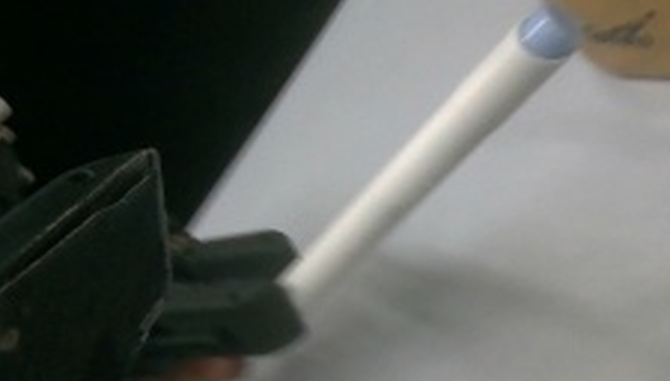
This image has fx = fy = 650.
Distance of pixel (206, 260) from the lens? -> 8.2 inches
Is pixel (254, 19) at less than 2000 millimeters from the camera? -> Yes
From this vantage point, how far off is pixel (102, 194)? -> 3.1 inches
